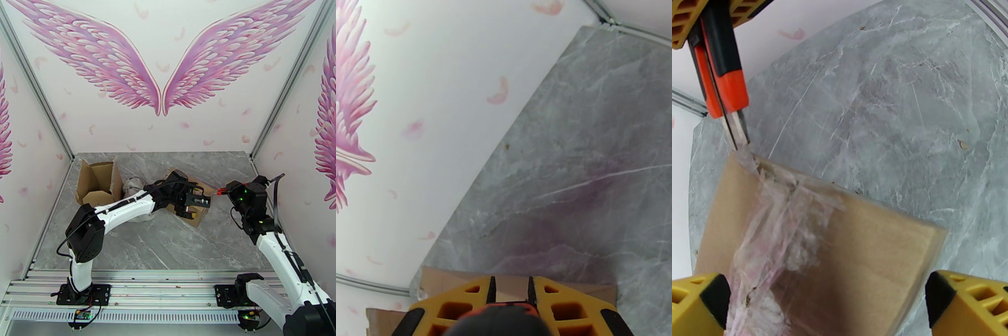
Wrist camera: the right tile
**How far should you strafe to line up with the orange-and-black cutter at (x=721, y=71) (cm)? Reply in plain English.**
The TCP must translate sideways to align with the orange-and-black cutter at (x=721, y=71), by 5cm to the left.

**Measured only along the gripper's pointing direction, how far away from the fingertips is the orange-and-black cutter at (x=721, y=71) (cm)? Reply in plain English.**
Depth-wise, along the approach, the orange-and-black cutter at (x=721, y=71) lies in front of the fingers by 5cm.

